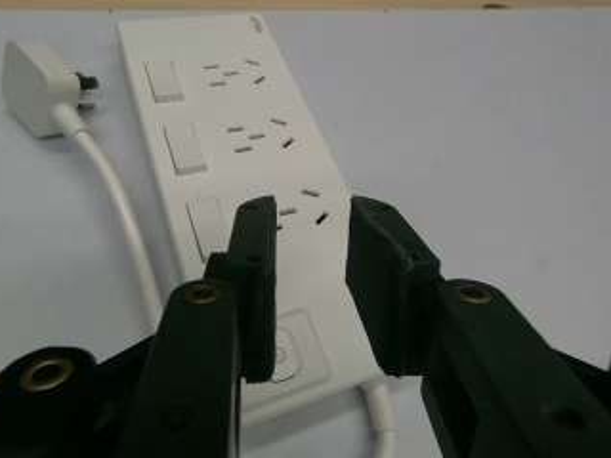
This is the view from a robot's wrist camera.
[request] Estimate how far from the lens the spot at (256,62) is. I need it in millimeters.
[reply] approximately 228 mm
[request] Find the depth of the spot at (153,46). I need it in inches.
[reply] approximately 8.6 in
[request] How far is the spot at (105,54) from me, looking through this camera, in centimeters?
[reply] approximately 23.8 cm
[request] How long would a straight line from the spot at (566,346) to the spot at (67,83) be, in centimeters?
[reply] approximately 27.5 cm
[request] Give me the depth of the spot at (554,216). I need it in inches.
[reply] approximately 10.1 in
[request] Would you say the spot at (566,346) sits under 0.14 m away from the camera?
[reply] no
